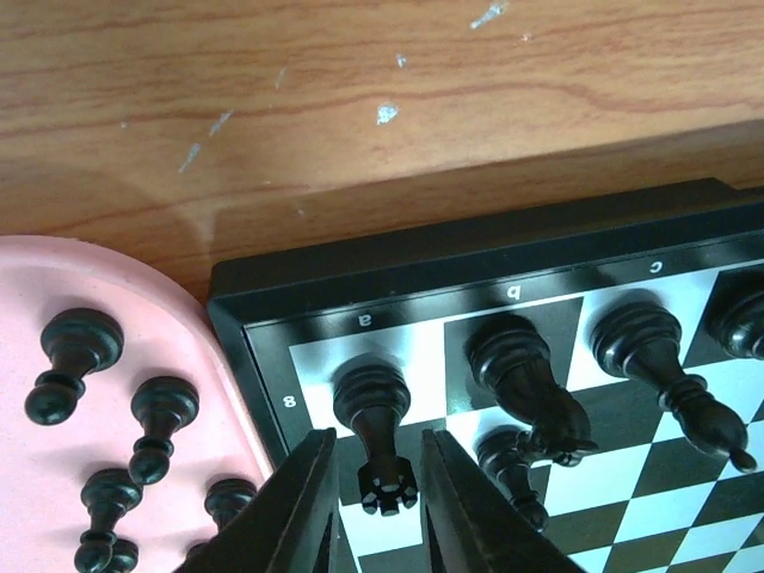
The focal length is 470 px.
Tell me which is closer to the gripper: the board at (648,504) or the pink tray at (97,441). pink tray
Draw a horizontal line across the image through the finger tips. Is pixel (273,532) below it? yes
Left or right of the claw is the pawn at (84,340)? left
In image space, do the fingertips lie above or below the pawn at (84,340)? below
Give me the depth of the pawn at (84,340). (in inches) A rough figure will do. 4
